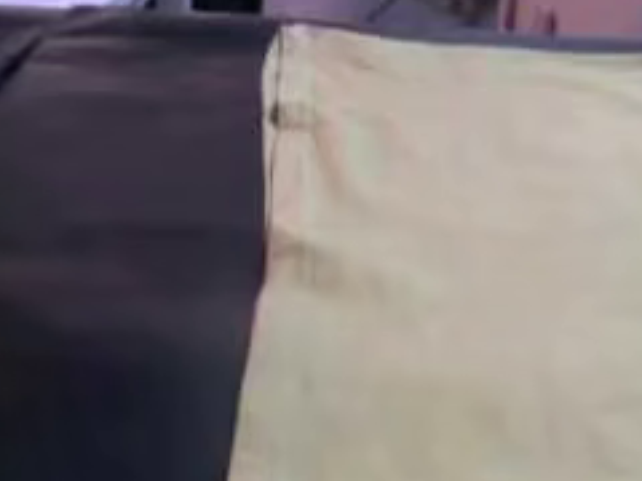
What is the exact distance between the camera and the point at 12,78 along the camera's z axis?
1.821 ft

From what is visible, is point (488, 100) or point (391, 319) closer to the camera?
point (391, 319)

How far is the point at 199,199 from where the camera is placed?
43.4cm

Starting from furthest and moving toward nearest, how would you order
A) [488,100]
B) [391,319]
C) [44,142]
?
[488,100] > [44,142] > [391,319]

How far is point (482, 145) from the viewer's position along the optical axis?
50.2 centimetres

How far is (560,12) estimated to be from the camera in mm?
1631

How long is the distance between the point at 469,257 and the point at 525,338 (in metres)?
0.062

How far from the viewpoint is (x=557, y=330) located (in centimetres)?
35.2

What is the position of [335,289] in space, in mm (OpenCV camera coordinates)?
(6, 21, 368)

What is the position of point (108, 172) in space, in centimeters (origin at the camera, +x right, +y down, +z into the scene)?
(-10.8, -3.4, 45.1)

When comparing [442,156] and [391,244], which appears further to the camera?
[442,156]

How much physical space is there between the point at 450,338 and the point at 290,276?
75 millimetres

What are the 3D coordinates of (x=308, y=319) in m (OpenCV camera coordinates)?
(-0.005, 0.032, 0.349)

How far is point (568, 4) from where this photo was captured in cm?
158.6

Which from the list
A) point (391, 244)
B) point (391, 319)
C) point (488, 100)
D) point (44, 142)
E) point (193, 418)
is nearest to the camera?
point (193, 418)

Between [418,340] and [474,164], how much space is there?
16.8 cm

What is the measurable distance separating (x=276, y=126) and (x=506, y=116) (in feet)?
0.458

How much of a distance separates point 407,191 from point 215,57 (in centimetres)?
21.3

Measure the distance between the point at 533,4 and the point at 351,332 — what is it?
1.550m

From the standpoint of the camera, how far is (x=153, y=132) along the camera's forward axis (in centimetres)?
49.6

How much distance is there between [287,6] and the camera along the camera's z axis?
353.7 cm

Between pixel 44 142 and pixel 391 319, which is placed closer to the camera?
pixel 391 319

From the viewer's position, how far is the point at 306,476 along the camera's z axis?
273 mm
